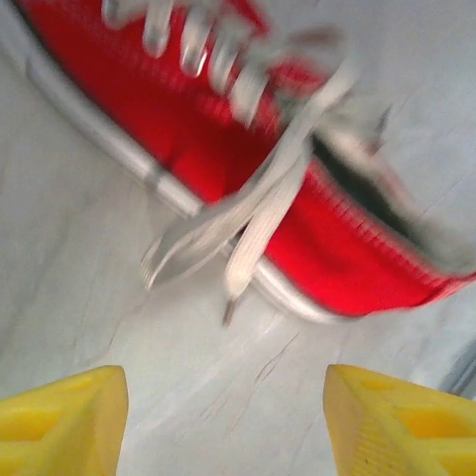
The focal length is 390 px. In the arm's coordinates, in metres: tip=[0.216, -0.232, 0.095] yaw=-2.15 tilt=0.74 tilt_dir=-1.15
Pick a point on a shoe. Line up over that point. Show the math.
Shoe: at (255, 141)
Spot straight below the gripper: (141, 348)
Offset right in the picture ≈ 0.026 m
Offset up in the picture ≈ 0.077 m
Picture right, in the arm's axes = (cos(yaw), sin(yaw)) = (cos(-2.15), sin(-2.15)) = (-0.547, -0.837)
Picture up, in the arm's axes = (-sin(yaw), cos(yaw)) = (0.837, -0.547)
Move = offset right × picture right + offset up × picture up = 0.026 × (-0.547, -0.837) + 0.077 × (0.837, -0.547) = (0.050, -0.064) m
New position = tip + move = (0.216, -0.232) + (0.050, -0.064) = (0.266, -0.296) m
Length of the move = √(0.050² + (-0.064)²) = 0.081 m
Lined up before the move (within 0.02 m)? 0.081 ≥ 0.02, so no
